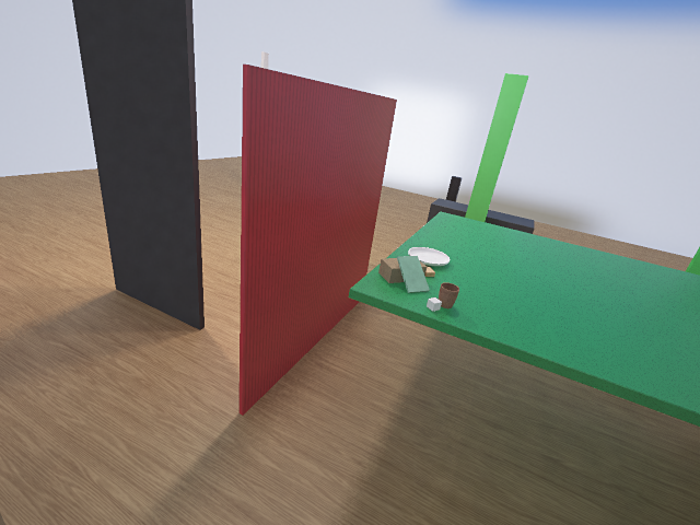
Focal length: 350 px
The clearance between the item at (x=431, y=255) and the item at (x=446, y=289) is 21.3 centimetres.
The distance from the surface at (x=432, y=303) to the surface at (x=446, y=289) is 7.8 centimetres.
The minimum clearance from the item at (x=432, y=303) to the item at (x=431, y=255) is 24.8 centimetres.
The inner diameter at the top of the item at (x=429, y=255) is 13.7 centimetres.
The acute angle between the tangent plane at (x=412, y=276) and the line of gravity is 53°.
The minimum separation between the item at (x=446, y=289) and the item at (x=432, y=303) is 1.1 centimetres.
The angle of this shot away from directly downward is 66°.
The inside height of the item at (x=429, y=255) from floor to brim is 1.5 centimetres.
